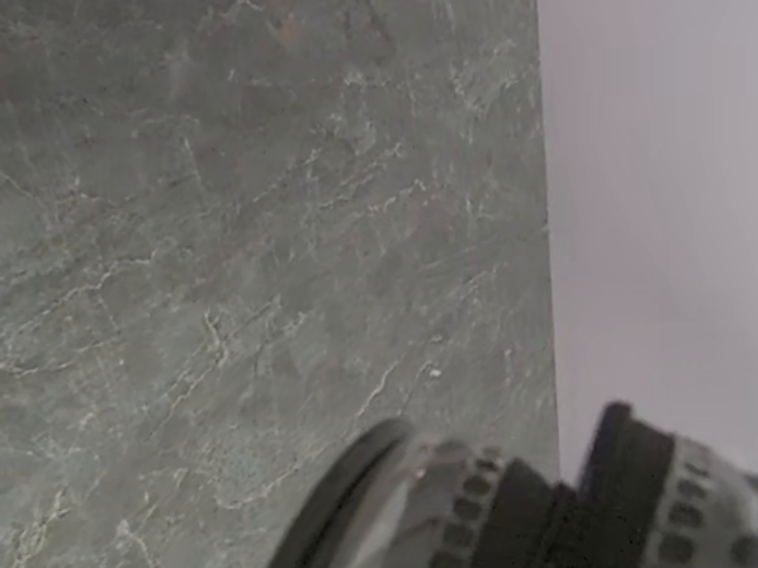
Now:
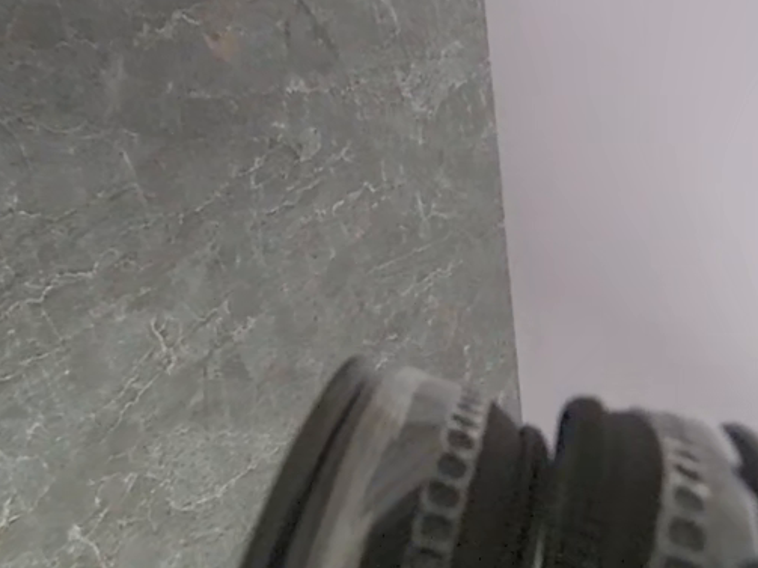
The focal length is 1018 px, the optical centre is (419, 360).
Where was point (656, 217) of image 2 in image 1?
[703, 228]
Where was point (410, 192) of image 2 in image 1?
[460, 191]
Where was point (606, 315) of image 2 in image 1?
[648, 325]
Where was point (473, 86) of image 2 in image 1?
[524, 86]
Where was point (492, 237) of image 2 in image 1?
[536, 241]
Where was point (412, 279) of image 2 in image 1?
[458, 280]
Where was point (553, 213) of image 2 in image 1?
[598, 219]
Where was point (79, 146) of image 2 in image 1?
[141, 130]
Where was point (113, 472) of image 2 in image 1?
[163, 467]
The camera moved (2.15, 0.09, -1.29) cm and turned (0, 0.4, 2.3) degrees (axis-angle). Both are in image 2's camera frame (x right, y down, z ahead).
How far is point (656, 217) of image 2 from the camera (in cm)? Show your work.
Match in image 1: (703, 228)
Lens distortion: small, but non-square pixels can throw off triangulation
Depth by eye ≈ 74.3 cm
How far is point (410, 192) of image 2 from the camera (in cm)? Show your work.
Match in image 1: (460, 191)
Lens distortion: small, but non-square pixels can throw off triangulation
Depth by eye ≈ 62.4 cm
